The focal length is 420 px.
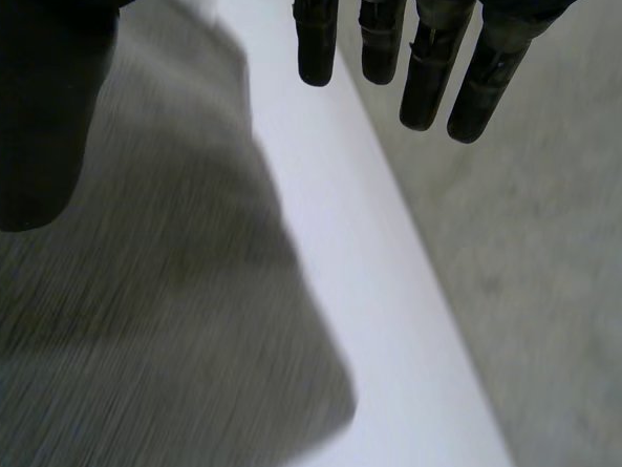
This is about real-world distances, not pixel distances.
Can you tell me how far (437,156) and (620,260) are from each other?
27.7cm

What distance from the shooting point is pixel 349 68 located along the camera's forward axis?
0.741 meters

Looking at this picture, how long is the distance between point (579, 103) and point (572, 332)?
1.004 ft

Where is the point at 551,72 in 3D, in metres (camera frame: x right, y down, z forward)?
(0.334, -0.224, 0.577)

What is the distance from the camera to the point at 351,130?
62.3 centimetres

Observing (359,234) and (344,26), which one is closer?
(359,234)

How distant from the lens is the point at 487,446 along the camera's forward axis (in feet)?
1.775

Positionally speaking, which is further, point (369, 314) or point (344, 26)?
point (344, 26)

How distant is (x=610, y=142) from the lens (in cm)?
53.9

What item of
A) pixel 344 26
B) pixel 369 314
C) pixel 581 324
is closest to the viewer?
pixel 369 314

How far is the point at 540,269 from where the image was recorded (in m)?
0.576

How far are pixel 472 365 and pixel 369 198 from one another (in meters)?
0.293

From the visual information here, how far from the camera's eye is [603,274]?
0.539m

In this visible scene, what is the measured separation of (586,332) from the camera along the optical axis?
21.50 inches

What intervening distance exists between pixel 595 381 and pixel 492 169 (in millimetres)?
310

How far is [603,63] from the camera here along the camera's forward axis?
54.5 cm

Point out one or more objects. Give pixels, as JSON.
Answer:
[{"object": "cloth", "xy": [125, 325]}]

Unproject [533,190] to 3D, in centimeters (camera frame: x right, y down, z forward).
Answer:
(31.1, -6.0, 58.4)
